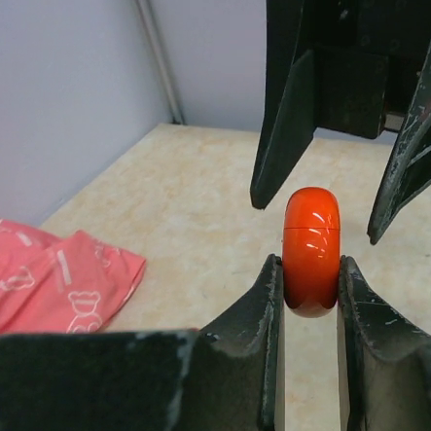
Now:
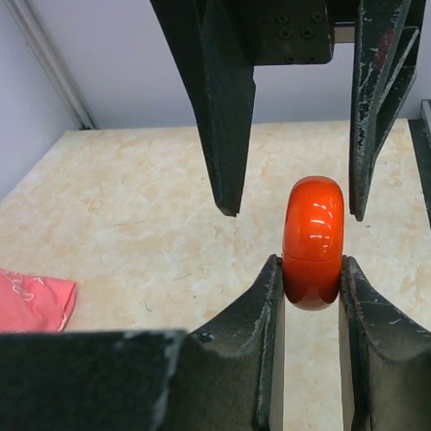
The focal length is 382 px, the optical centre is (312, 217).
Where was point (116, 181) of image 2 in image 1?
[195, 174]
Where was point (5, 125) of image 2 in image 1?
[112, 111]
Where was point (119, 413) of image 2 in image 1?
on the gripper
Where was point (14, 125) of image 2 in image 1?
[119, 112]
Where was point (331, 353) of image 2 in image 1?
hidden
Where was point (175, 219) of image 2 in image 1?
[242, 217]
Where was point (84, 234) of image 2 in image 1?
[159, 217]
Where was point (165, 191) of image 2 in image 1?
[237, 189]
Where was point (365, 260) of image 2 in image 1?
[420, 288]
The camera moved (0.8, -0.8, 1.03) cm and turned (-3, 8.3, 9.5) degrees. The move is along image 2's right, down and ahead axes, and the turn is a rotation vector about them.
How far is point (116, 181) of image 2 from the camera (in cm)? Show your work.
In image 1: (195, 174)
Lens distortion: small
Corrected for the turn = (195, 174) rotated by (3, -8.3, -9.5) degrees = (123, 177)
Shift in x = 123 − 116 = 7 px, too small to triangulate
Estimated depth ≈ 65.5 cm
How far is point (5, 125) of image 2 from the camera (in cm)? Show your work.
In image 1: (112, 111)
Lens distortion: too large to triangulate
Estimated depth ≈ 66.0 cm
